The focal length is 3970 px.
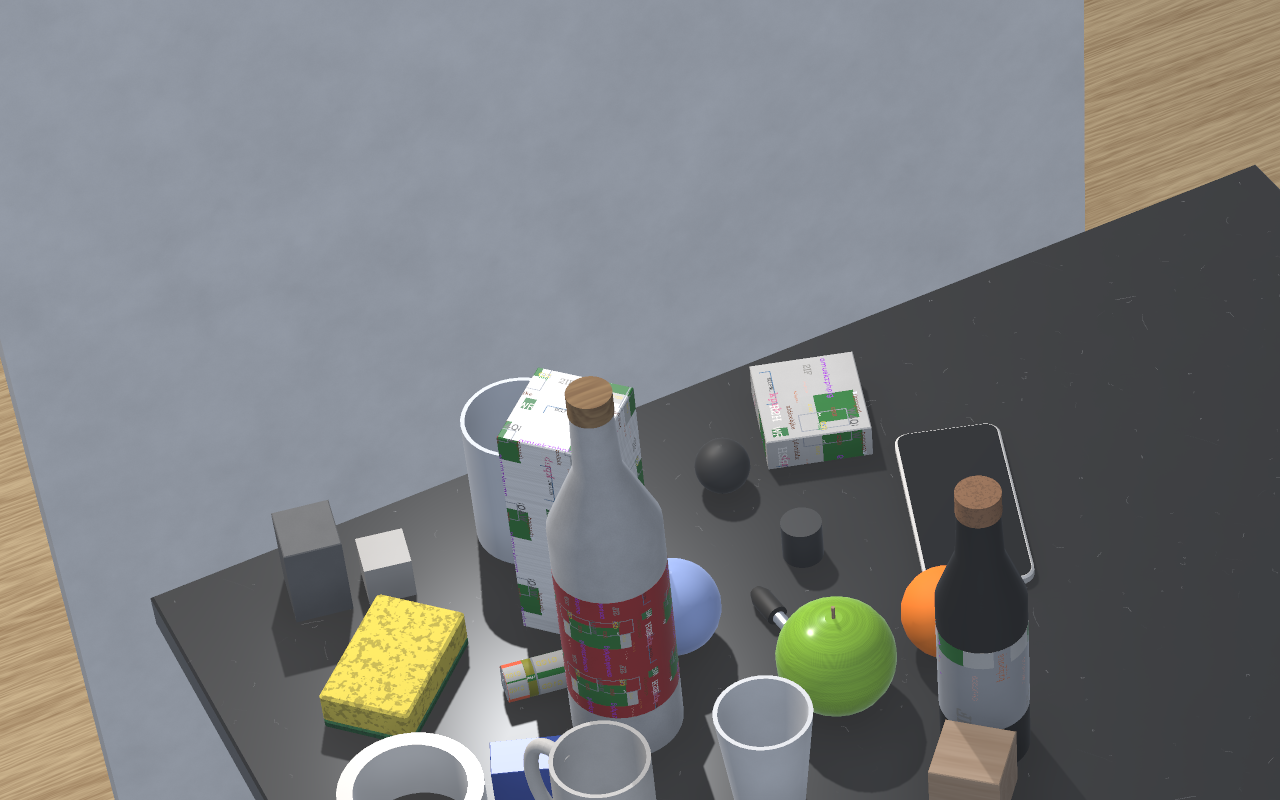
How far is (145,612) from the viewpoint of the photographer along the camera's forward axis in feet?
10.518

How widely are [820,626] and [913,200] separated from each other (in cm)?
76.1

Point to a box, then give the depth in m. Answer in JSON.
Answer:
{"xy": [811, 410], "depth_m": 2.851}

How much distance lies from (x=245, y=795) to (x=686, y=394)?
69.4 centimetres

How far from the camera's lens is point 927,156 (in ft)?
10.795

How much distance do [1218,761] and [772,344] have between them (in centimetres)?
82.7

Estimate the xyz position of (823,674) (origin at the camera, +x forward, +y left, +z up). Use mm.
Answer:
(2623, -121, -181)

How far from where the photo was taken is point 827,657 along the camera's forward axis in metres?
2.621

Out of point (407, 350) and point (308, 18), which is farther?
point (407, 350)

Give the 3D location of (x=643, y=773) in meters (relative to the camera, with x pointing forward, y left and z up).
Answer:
(2.498, -0.002, -0.235)

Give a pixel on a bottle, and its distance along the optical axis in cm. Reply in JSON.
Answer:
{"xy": [612, 580], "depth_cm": 254.3}

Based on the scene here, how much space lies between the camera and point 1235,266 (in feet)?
9.738

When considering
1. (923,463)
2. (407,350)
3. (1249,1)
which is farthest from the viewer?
(1249,1)

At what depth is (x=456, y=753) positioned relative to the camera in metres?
2.610

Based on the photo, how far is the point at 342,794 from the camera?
2592 millimetres

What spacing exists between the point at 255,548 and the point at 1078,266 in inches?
28.26

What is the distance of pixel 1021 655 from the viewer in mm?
2565

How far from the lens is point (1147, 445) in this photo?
2837 mm

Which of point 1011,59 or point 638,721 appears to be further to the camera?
point 1011,59
